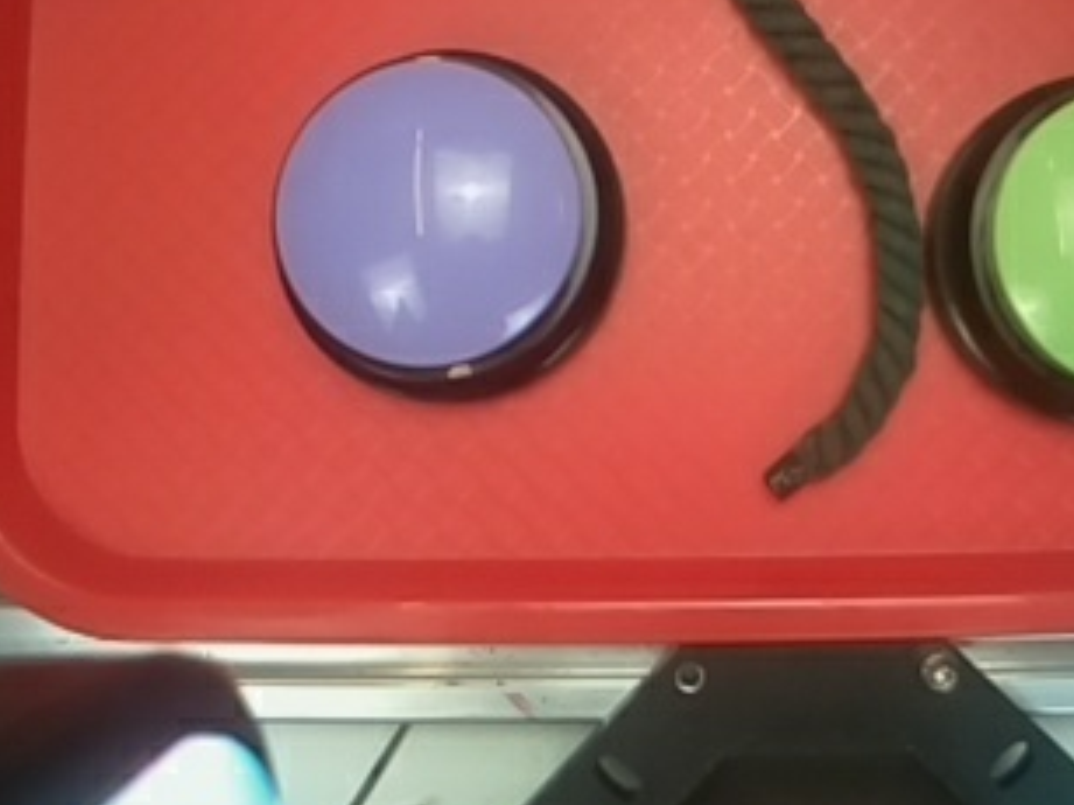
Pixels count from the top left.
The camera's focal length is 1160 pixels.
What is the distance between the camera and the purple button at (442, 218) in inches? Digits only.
11.1
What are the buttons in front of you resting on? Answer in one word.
Tray
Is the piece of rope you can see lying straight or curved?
Curved
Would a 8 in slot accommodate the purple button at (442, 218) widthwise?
Yes.
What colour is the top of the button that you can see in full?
The top of that button is purple.
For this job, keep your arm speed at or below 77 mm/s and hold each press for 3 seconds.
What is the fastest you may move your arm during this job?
I may move my arm at up to 77 mm/s.
